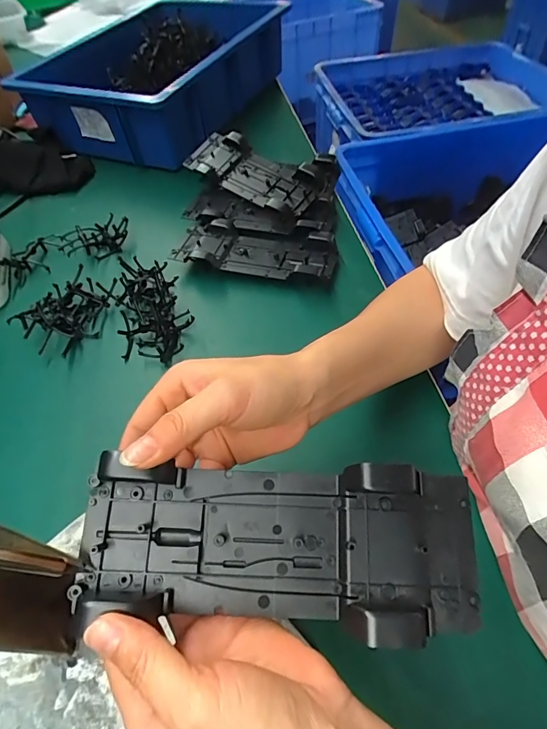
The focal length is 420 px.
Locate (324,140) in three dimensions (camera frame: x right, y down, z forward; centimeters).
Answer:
(15.6, -68.8, 127.5)

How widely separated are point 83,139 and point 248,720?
31.95 inches

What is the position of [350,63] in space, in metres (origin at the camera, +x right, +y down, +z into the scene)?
(0.238, -0.935, 1.290)

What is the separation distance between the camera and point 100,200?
653 mm

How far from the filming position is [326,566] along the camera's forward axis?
0.208 m

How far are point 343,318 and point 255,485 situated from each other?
303mm

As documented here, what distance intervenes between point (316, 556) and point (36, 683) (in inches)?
8.57

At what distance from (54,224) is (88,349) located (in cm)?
32.5

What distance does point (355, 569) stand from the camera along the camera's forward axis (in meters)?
0.203

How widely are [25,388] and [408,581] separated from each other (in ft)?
1.346

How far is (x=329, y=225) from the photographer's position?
53.3 cm

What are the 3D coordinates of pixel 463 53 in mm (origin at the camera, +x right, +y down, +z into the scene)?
(629, -1033, 1376)

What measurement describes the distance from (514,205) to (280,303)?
252 millimetres

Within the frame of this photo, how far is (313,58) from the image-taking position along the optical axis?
1.669m

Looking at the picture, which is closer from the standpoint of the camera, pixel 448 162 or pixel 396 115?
pixel 448 162

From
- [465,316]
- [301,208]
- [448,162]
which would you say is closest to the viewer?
[465,316]

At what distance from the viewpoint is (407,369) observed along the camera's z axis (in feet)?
1.118

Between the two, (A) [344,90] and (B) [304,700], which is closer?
(B) [304,700]

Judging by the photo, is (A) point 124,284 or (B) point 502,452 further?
(A) point 124,284

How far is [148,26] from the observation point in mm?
903

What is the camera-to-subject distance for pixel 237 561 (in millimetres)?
208

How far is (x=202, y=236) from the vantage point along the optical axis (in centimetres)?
51.9

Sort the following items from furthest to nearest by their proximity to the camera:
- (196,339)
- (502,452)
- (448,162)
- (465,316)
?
(448,162) > (196,339) > (465,316) > (502,452)
